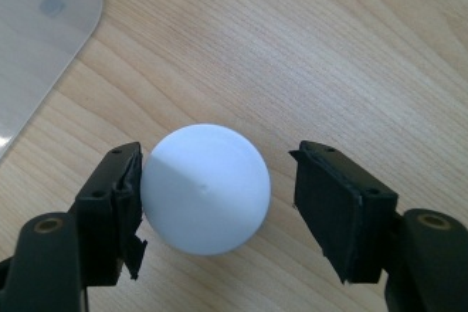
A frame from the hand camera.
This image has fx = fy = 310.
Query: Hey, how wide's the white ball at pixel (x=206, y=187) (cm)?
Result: 3.9
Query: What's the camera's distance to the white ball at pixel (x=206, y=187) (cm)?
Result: 9.3
